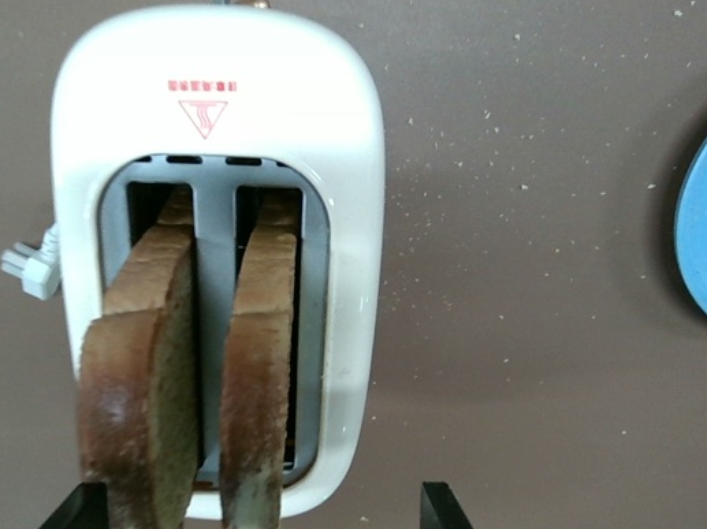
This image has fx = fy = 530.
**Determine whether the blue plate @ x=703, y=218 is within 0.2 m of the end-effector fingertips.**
No.

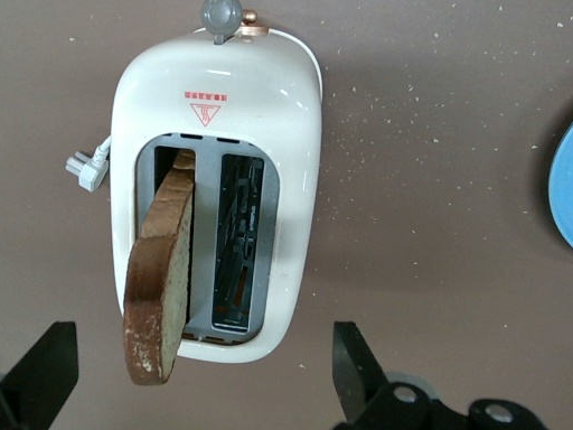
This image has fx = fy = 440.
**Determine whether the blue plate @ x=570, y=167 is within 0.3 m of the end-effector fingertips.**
No.

